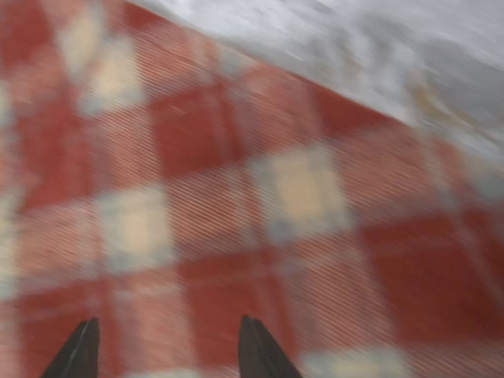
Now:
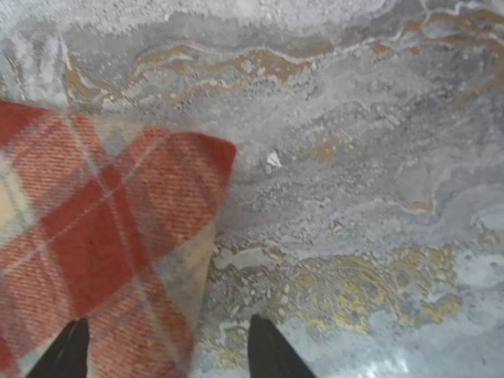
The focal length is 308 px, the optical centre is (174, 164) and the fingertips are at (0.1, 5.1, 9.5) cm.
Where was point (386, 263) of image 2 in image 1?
out of view
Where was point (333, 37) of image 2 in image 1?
out of view
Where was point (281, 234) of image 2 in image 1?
out of view
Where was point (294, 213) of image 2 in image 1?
out of view
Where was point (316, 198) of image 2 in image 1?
out of view
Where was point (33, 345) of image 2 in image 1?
[324, 346]
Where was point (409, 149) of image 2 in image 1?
out of view
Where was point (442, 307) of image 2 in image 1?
out of view
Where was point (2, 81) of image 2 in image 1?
[327, 70]
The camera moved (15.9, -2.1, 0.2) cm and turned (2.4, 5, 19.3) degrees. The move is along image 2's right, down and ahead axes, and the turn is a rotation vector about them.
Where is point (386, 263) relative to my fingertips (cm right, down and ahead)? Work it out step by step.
Same point in image 1: out of view, so can't triangulate
Depth ≈ 12.5 cm
Right of the camera ≈ 8.6 cm
Down from the camera ≈ 3.8 cm
Offset = (right, down, depth) - fingertips = (8.6, 3.8, 12.5) - (0.1, 5.1, 9.5) = (8.5, -1.3, 3.0) cm
Is that point where the fingertips would close? no
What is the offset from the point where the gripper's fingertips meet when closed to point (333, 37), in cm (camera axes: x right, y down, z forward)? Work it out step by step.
Same point in image 1: out of view, so can't triangulate
Depth ≈ 14.3 cm
Right of the camera ≈ 7.4 cm
Down from the camera ≈ -5.5 cm
Offset = (right, down, depth) - fingertips = (7.4, -5.5, 14.3) - (0.1, 5.1, 9.5) = (7.3, -10.6, 4.8) cm
Is that point where the fingertips would close? no
